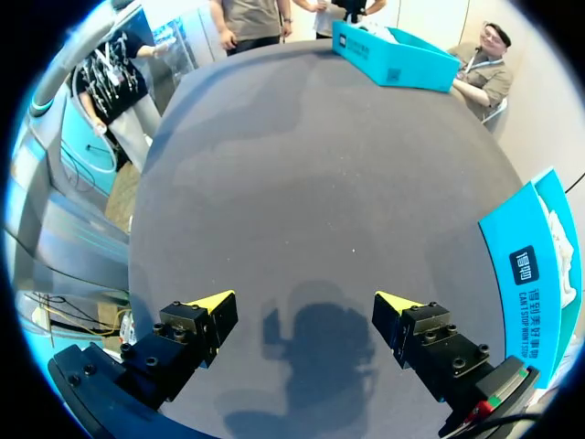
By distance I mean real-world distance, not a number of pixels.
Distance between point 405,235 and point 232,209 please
10.0 inches
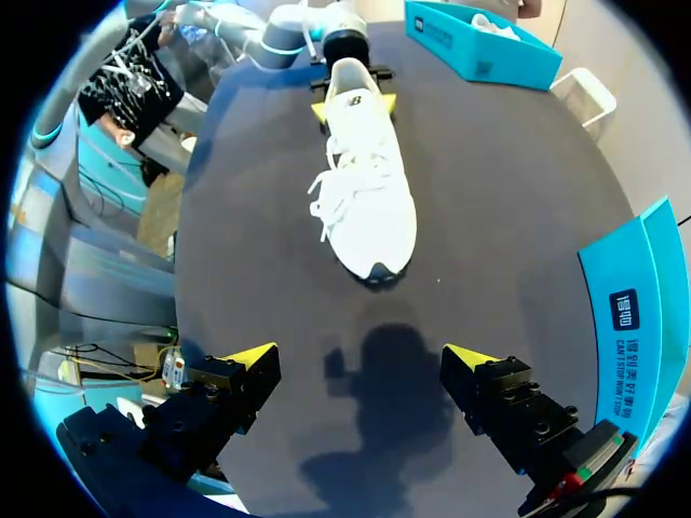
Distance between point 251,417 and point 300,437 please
8.7 inches
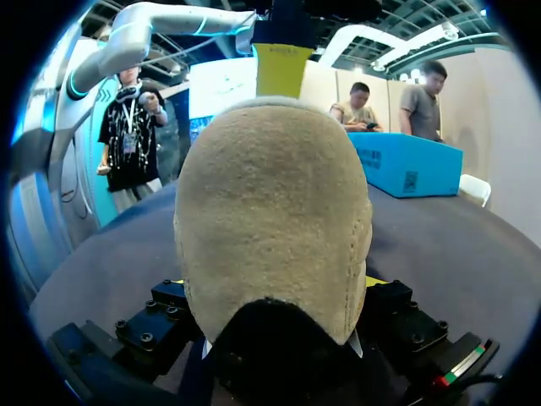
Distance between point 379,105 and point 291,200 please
105.2 inches
